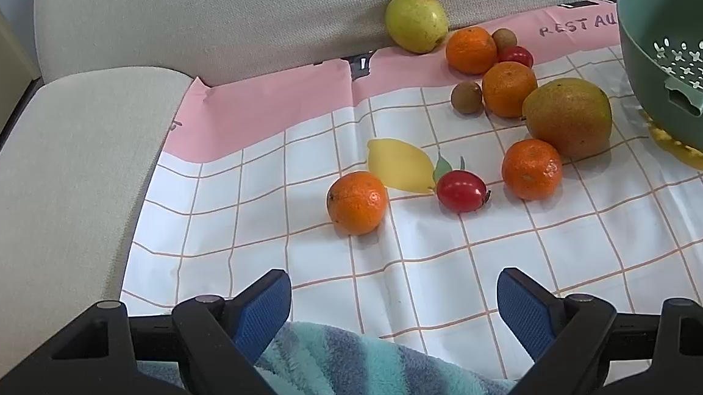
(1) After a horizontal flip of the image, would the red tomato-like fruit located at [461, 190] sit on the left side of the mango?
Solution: No.
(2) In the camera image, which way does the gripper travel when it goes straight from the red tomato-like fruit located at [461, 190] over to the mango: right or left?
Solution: Right.
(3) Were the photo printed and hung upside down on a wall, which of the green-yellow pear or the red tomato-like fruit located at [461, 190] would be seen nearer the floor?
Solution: The green-yellow pear.
